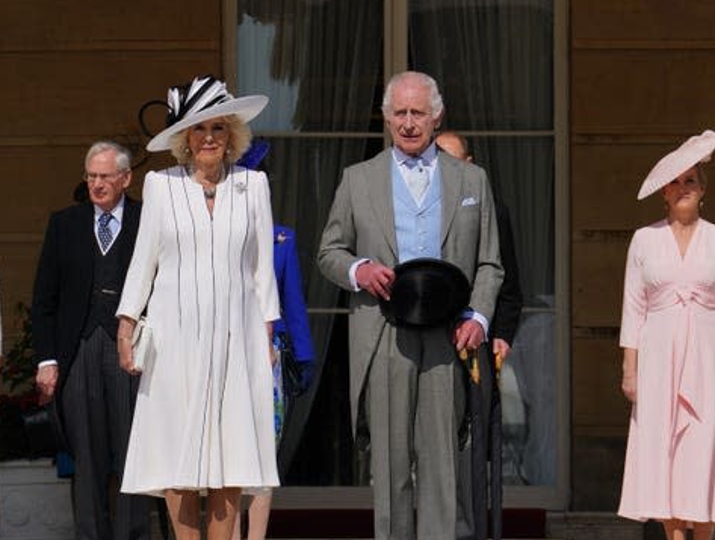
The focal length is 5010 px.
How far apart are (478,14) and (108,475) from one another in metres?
5.68

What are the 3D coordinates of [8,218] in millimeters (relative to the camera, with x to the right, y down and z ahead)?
(-1679, -247, 24064)

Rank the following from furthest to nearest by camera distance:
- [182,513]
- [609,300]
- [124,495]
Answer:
[609,300]
[124,495]
[182,513]

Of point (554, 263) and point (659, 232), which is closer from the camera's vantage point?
point (659, 232)

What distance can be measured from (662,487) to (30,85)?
648 centimetres

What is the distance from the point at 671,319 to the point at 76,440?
8.34ft

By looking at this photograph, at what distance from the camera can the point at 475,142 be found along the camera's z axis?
24594 mm

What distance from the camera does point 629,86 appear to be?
78.6 feet

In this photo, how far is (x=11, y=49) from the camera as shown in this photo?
24.2 m

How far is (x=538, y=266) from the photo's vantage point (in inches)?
959

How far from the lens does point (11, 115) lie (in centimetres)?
2416

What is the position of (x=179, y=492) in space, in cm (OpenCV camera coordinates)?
(-58, 72, 1616)

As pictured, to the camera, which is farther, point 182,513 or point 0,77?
point 0,77

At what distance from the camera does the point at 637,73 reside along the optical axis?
24.0 meters

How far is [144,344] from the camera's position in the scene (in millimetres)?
16118

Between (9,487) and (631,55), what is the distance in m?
4.03

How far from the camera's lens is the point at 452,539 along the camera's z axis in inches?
626

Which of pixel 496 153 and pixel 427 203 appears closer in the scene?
pixel 427 203

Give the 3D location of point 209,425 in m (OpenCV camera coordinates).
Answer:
(-0.47, 0.49, 15.90)

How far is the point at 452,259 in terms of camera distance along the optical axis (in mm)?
16189

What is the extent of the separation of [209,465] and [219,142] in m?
1.09

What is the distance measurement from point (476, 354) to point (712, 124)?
7848 millimetres

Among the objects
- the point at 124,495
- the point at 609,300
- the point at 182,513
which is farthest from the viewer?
the point at 609,300
